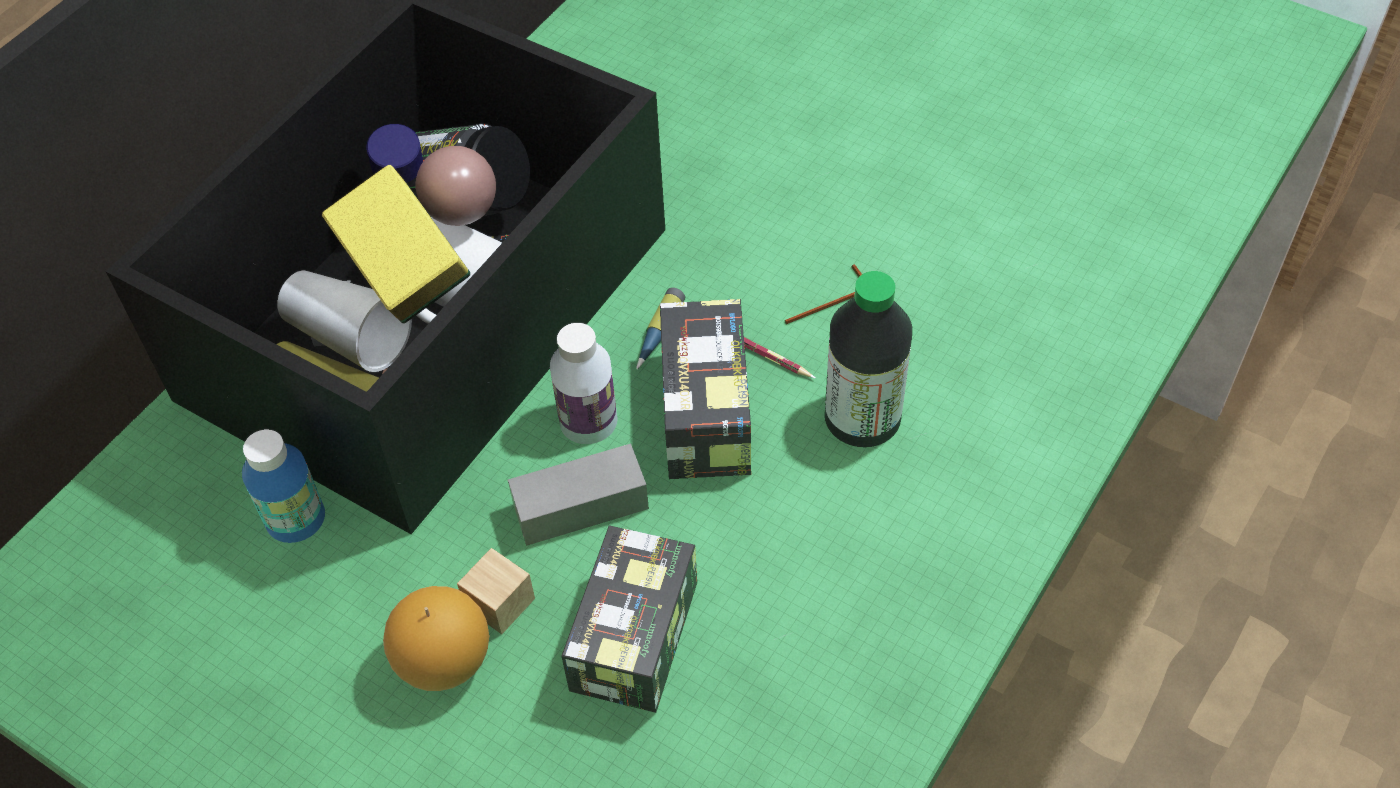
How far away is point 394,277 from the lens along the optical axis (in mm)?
1226

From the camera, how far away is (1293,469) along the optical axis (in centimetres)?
207.2

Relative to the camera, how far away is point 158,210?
5.072 ft

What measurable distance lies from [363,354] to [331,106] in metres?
0.220

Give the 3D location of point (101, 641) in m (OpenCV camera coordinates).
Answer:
(-0.461, 0.191, 1.204)

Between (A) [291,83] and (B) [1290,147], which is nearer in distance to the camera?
(B) [1290,147]

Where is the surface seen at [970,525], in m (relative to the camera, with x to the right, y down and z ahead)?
(0.215, 0.105, 1.244)

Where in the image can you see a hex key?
(825,305)

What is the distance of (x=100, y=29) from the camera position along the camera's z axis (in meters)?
1.383

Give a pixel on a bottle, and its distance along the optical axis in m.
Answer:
(868,364), 1.200 m

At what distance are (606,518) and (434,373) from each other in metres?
0.186

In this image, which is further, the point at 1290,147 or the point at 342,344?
the point at 1290,147

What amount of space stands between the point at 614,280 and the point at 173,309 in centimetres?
38.5

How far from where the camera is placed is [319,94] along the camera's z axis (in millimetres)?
1318

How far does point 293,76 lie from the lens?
163.4cm

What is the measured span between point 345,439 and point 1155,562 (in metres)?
1.190

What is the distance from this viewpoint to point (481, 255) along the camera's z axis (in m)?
1.327

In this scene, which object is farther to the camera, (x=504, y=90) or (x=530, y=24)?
(x=530, y=24)

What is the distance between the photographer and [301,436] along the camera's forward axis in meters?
1.229
